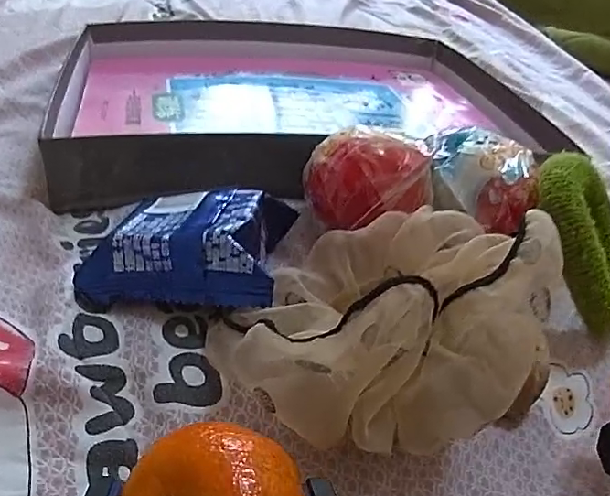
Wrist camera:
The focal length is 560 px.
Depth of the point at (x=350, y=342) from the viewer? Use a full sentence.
In this image, the depth of the point at (x=350, y=342) is roughly 0.140 m.

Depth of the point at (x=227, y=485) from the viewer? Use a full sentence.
In this image, the depth of the point at (x=227, y=485) is roughly 0.095 m.

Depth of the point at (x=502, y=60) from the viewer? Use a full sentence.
In this image, the depth of the point at (x=502, y=60) is roughly 0.574 m.

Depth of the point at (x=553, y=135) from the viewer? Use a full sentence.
In this image, the depth of the point at (x=553, y=135) is roughly 0.343 m.

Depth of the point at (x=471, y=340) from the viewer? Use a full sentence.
In this image, the depth of the point at (x=471, y=340) is roughly 0.137 m.

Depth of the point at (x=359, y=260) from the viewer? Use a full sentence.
In this image, the depth of the point at (x=359, y=260) is roughly 0.181 m.

